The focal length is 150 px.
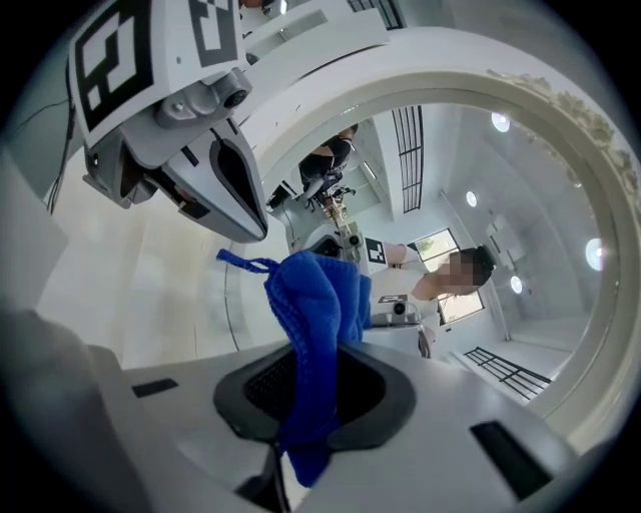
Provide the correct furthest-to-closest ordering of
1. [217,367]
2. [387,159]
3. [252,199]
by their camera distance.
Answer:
[387,159], [252,199], [217,367]

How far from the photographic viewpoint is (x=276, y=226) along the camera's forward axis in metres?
0.760

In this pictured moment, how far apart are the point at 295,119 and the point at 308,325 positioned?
1.040 ft

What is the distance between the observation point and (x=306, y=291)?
9.3 centimetres

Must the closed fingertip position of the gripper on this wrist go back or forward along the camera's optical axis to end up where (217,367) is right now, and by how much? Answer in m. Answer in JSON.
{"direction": "back", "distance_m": 0.055}

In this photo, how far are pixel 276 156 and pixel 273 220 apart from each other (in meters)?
0.542

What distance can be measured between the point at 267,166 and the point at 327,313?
0.275 meters

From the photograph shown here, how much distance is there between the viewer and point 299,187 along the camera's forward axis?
4.973ft

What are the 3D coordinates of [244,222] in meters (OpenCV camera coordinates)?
(-0.060, -0.030, 0.113)

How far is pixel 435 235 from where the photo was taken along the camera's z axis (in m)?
5.572

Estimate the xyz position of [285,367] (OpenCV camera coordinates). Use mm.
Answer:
(-20, 61, 76)

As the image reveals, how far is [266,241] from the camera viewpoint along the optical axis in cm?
62.2

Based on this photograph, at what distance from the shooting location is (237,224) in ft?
0.351

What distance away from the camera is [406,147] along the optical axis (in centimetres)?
336.7

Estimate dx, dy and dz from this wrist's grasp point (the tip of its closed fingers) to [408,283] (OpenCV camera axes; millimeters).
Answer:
(366, 39, 459)

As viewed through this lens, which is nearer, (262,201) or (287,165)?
(262,201)

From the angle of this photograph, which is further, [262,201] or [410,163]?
[410,163]

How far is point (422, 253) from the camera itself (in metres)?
5.780

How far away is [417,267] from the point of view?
1.943 feet

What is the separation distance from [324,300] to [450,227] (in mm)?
7688

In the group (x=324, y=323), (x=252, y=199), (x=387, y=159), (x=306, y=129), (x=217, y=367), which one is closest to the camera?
(x=217, y=367)

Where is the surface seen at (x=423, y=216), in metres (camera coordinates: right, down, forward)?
(4.589, -1.945, 5.865)

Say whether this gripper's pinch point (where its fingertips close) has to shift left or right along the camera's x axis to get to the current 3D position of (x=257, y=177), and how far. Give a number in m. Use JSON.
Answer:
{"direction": "left", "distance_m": 0.055}

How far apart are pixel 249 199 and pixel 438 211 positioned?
25.848ft

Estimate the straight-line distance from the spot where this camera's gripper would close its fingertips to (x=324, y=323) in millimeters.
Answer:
29

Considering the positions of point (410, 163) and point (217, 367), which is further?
point (410, 163)

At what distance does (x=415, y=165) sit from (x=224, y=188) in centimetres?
587.4
